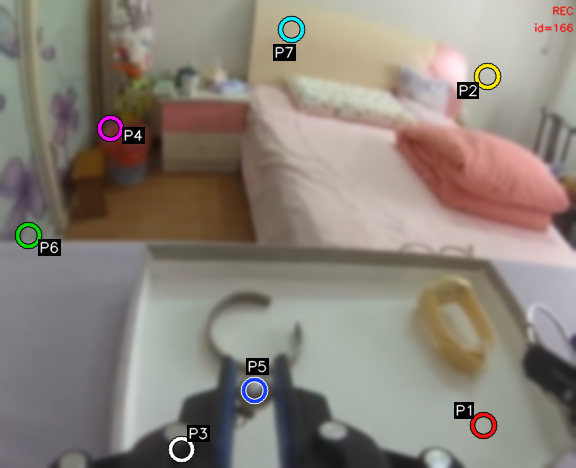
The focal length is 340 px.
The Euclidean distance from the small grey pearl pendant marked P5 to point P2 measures 2.91 m.
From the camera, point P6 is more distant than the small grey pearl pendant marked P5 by 0.92 m.
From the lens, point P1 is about 0.20 m away.
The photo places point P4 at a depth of 1.61 m.
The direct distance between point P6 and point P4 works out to 0.81 m.
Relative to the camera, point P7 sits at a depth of 1.75 m.
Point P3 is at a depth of 0.06 m.
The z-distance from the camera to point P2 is 2.16 m.
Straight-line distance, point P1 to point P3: 0.24 m.
